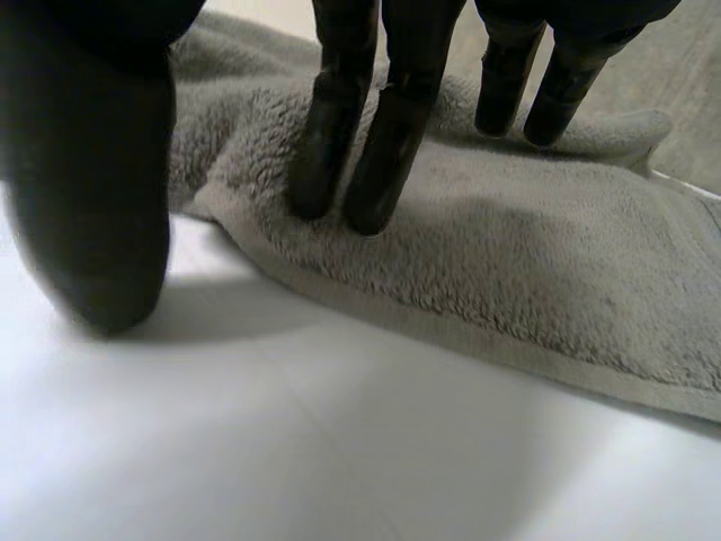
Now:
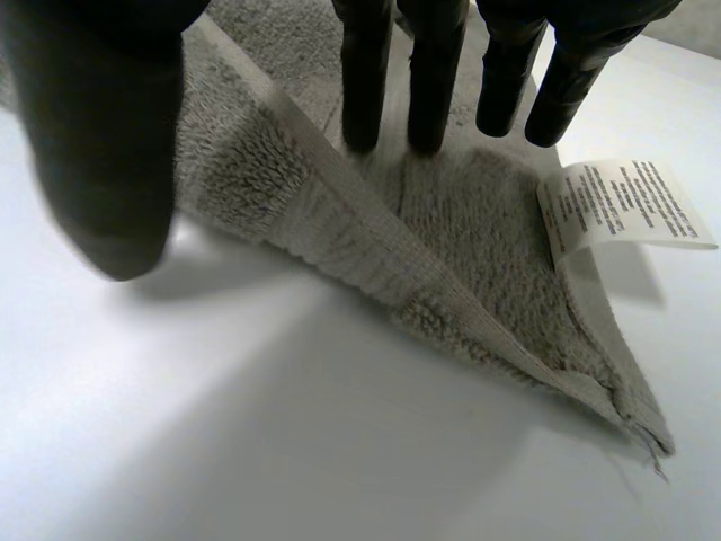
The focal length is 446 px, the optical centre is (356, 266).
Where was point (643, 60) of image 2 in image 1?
out of view
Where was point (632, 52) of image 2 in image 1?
out of view
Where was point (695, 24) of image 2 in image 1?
out of view
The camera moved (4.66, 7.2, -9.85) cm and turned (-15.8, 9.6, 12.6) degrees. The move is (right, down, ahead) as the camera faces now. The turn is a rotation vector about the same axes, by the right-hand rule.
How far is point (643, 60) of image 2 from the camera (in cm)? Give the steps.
Same point in image 1: out of view, so can't triangulate
Depth ≈ 41.5 cm
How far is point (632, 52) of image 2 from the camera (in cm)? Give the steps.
Same point in image 1: out of view, so can't triangulate
Depth ≈ 43.2 cm
